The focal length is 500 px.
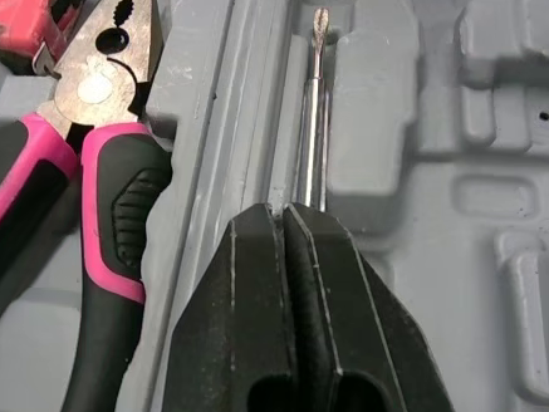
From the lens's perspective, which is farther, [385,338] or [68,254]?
[68,254]

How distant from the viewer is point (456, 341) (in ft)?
0.327

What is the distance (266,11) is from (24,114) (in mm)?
72

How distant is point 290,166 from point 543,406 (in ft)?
0.231

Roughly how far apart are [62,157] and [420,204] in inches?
3.41

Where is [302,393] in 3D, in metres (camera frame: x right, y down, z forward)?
(0.004, 0.025, 0.065)

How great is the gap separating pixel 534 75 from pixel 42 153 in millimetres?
121

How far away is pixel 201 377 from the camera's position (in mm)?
58

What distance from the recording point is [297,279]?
0.269 feet

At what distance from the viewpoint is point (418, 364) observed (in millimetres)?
61

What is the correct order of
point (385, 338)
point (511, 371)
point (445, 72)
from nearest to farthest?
point (385, 338)
point (511, 371)
point (445, 72)

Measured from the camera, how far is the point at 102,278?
10.4 cm

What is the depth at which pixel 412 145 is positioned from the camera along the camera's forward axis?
119mm

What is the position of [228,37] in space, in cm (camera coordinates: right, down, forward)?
(-1.2, -4.5, 13.3)

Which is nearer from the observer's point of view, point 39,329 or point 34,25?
point 39,329

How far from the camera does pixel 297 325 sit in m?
0.071

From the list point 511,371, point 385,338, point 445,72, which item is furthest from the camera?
point 445,72

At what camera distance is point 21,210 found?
0.116 m

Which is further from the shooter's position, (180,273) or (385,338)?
(180,273)

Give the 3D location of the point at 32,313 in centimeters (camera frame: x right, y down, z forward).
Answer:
(-5.7, 2.5, 11.2)

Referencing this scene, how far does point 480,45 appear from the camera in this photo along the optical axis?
125mm

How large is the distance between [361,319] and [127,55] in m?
0.103
